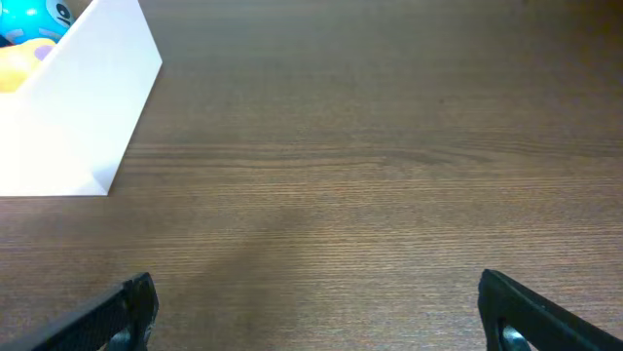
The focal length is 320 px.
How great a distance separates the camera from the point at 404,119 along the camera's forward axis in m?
0.323

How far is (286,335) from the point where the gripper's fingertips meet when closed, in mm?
128

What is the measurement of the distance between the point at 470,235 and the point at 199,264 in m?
0.208

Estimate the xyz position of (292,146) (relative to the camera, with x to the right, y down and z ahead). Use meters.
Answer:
(-0.015, -0.026, 0.299)

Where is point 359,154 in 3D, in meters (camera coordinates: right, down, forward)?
(0.047, -0.018, 0.294)

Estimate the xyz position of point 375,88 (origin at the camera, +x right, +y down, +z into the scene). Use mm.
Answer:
(75, -96, 353)

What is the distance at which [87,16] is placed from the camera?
0.236m

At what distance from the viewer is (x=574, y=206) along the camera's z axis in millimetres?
263

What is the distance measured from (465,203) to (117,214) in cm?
28.7

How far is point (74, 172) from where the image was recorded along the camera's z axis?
0.237 meters

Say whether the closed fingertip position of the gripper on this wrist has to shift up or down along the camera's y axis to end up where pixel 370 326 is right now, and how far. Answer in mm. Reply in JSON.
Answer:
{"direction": "down", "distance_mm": 65}

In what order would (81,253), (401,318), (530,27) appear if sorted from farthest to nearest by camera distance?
1. (530,27)
2. (81,253)
3. (401,318)

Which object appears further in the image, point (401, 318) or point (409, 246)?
point (409, 246)

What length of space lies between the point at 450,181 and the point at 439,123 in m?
0.074

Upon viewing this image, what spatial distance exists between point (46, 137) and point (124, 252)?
9.4cm

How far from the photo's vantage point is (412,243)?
9.50 inches

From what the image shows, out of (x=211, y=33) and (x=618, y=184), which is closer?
(x=618, y=184)

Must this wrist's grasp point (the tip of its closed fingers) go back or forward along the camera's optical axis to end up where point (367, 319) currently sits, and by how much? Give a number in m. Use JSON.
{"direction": "forward", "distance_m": 0.114}

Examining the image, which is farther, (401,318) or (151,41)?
(151,41)

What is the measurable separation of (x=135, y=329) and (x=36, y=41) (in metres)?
0.241

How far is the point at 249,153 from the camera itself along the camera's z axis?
0.964 ft

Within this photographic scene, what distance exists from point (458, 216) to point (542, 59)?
28.1 centimetres

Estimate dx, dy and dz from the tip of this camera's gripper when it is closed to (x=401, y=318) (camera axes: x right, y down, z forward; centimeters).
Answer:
(6.2, 6.1, 11.4)

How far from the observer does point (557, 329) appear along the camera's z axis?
63 mm

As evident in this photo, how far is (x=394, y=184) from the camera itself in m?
0.274

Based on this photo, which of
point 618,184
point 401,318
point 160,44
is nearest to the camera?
point 401,318

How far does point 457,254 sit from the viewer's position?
9.30 inches
